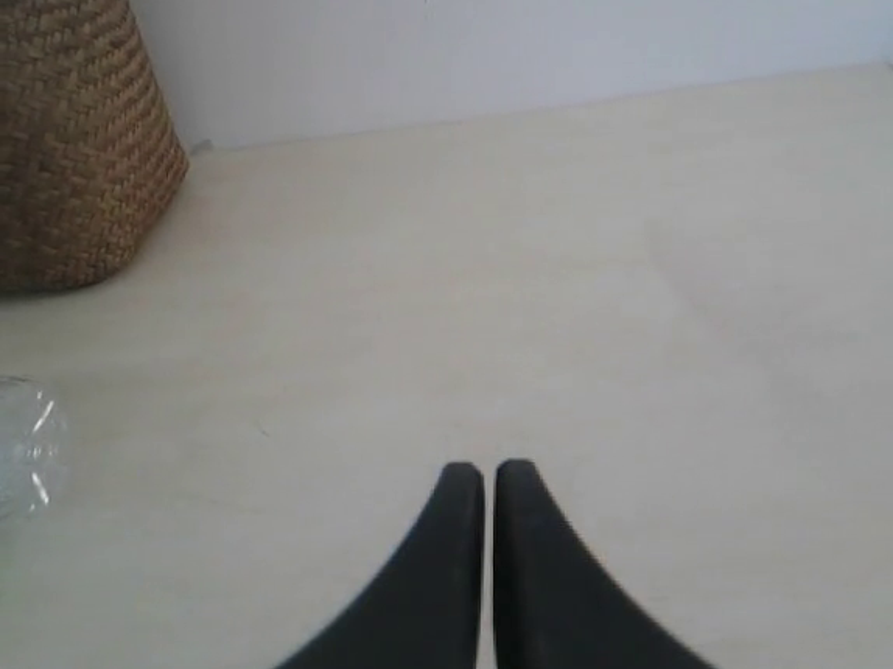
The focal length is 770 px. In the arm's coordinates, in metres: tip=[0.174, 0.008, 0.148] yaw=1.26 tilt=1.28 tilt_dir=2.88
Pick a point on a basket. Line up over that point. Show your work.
Basket: pixel (70, 140)
Going straight down, the gripper lands: below the picture
Error right in the picture: about -0.252 m
Error up in the picture: about 0.337 m
Picture right, in the arm's axes = (cos(yaw), sin(yaw)) = (cos(1.26), sin(1.26)) = (0.306, 0.952)
Picture up, in the arm's axes = (-sin(yaw), cos(yaw)) = (-0.952, 0.306)
Move = error right * picture right + error up * picture up = -0.252 * (0.306, 0.952) + 0.337 * (-0.952, 0.306) = (-0.398, -0.137) m
Goal = tip + move = (0.174, 0.008) + (-0.398, -0.137) = (-0.224, -0.129) m
Length of the move = sqrt((-0.398)^2 + (-0.137)^2) = 0.421 m
Lined up to begin with (within 0.02 m)? 0.421 >= 0.02, so no
